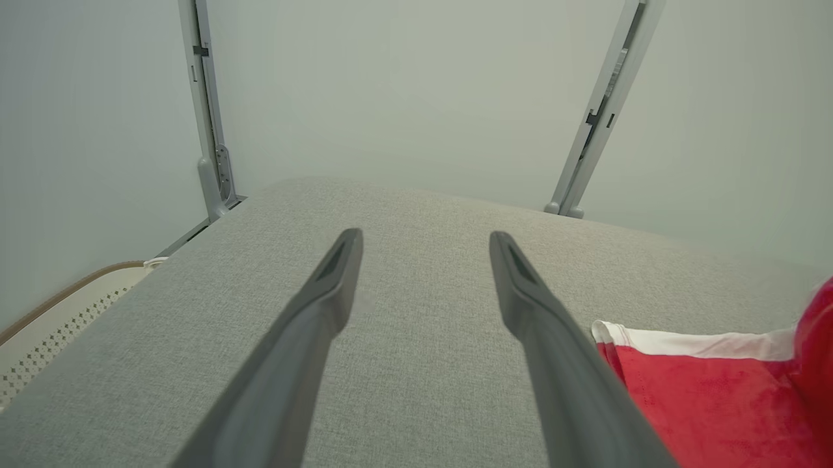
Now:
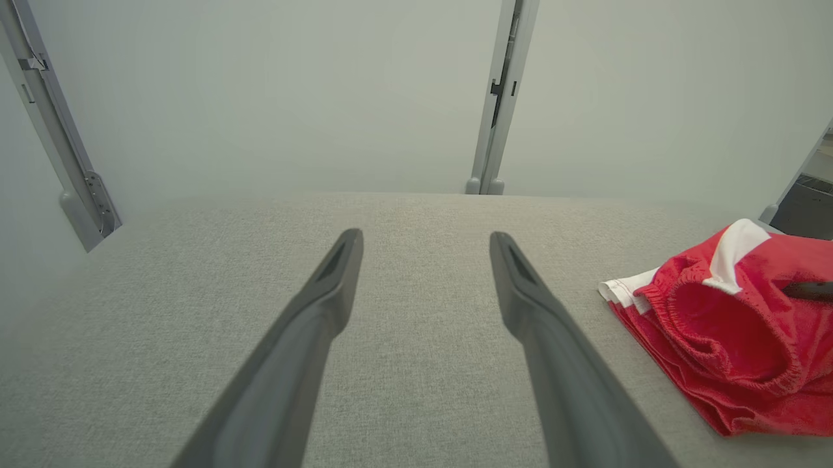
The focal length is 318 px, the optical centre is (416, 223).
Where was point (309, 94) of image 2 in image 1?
[414, 104]
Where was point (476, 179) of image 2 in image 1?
[556, 204]
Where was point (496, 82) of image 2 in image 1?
[593, 112]
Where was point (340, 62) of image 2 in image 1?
[447, 78]
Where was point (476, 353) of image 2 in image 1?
hidden
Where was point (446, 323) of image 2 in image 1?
hidden
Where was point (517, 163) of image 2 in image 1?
[600, 194]
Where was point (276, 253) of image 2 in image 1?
[392, 231]
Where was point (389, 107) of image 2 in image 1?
[484, 124]
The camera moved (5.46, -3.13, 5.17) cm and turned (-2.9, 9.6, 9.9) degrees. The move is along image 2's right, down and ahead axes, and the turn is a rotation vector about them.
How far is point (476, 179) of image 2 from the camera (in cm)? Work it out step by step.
Match in image 1: (556, 204)
Lens distortion: small
With the camera's turn undone = (556, 204) rotated by (2.9, -9.6, -9.9) degrees = (491, 171)
Disparity in x = 491 - 476 = 15 px
Pixels from centre = 491 - 416 = 75 px
Depth = (focal length · move right - pixels from centre · move ahead) / disparity = (318 · 5.46 - 75 · 5.17) / 15 = (1736.28 - 387.75) / 15 = 1348.53 / 15 = 89.9 cm
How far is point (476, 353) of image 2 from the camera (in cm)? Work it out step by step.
Match in image 1: hidden, so can't triangulate
Depth ≈ 26.1 cm
